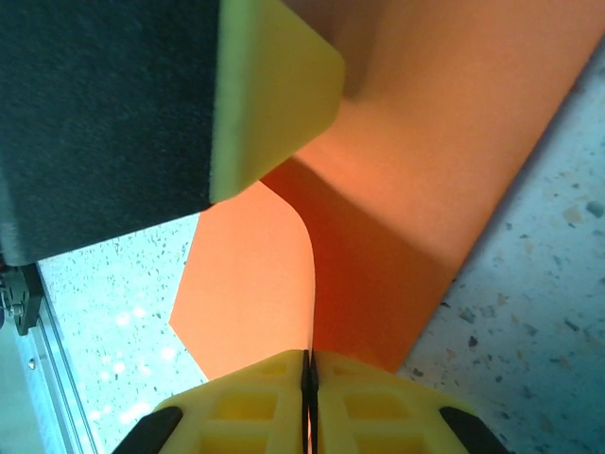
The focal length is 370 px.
the orange sheet near [457, 84] offset above or below gripper aim (wrist camera) = 7 cm up
the orange sheet near [457, 84] left/right of gripper = right
